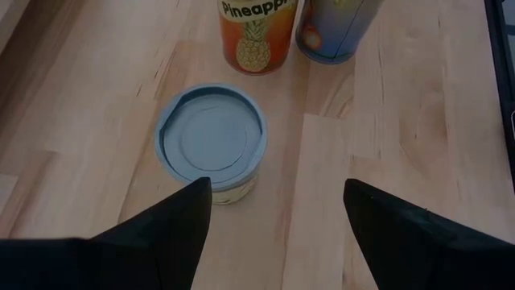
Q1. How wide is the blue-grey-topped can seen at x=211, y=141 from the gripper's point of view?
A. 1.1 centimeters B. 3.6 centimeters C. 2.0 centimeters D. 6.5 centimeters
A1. D

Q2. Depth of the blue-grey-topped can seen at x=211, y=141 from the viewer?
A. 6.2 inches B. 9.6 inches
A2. A

